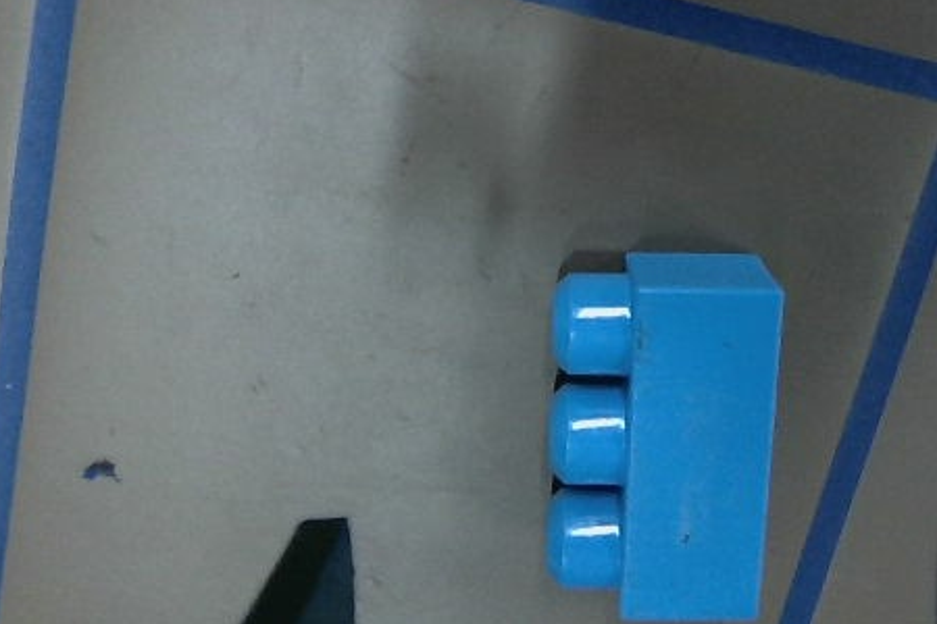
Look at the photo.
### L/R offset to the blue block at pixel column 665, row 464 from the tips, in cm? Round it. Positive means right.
+1

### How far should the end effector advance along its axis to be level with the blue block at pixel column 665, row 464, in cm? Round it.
9

